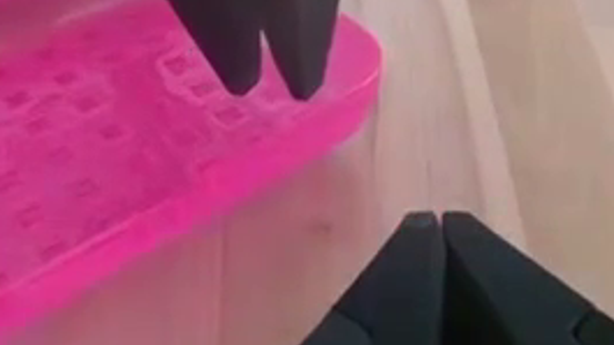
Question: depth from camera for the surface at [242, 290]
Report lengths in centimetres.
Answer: It's roughly 22.1cm from the lens.

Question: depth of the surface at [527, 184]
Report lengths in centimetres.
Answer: I'd estimate 24.7cm.

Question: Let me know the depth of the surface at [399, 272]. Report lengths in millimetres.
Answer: The camera is 83mm from the surface at [399, 272].

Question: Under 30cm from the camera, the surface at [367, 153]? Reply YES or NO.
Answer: YES

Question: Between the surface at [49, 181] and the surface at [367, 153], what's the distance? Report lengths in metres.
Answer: 0.101m

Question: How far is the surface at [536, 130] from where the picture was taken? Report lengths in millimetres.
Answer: It's roughly 262mm from the lens.

